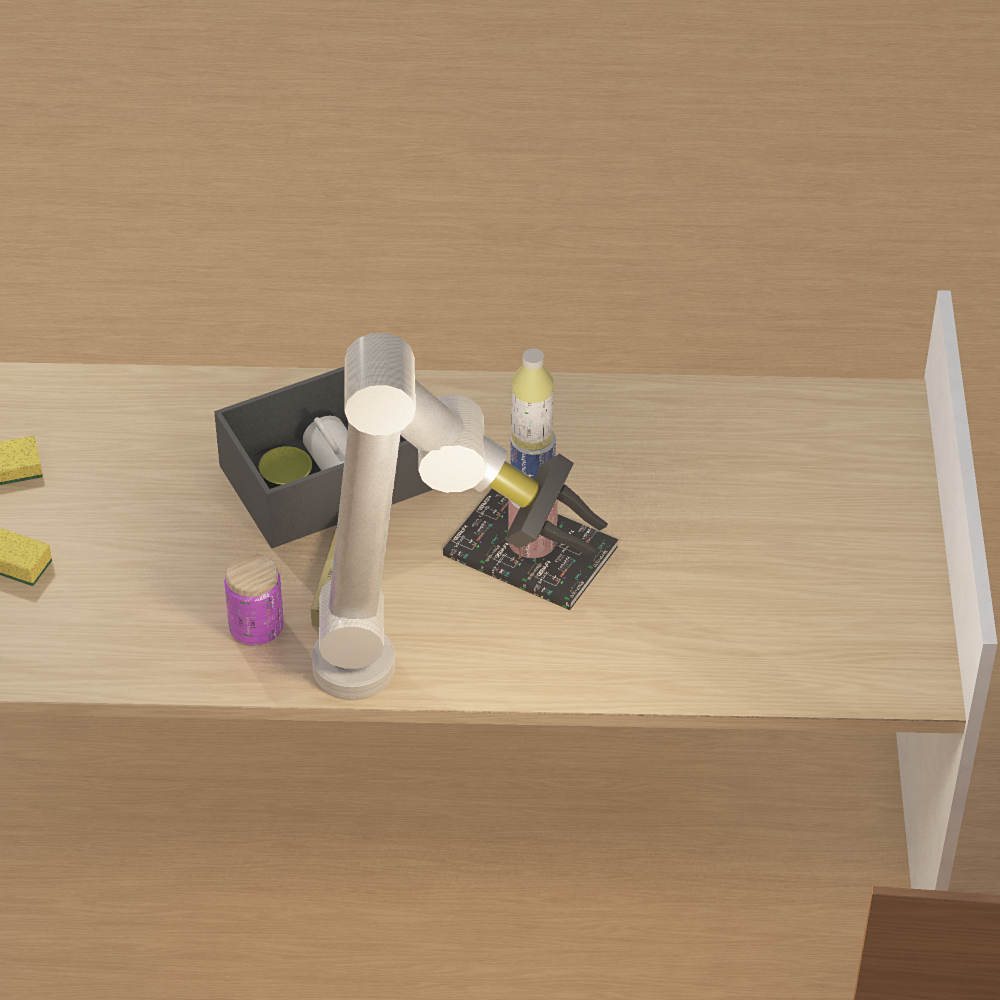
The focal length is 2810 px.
Looking through the camera, the jar seen at (253, 599) is about thirteen feet away.
Measured from the camera, the farther of the bottle seen at (532, 402) and the point at (364, 727) is the point at (364, 727).
The photo places the point at (265, 479) at a depth of fourteen feet.
Measured in 3D, the distance from the bowl seen at (285, 465) to the bottle seen at (532, 402) is two feet.
In this photo, of the point at (29, 113) and the book seen at (529, 575), the more distant one is the point at (29, 113).
From where the picture was taken, the point at (461, 469) is about thirteen feet away.
In the depth comparison of the point at (636, 214) and the bowl seen at (285, 465), the closer one is the bowl seen at (285, 465).
From the lens, the point at (319, 465) is about fourteen feet away.
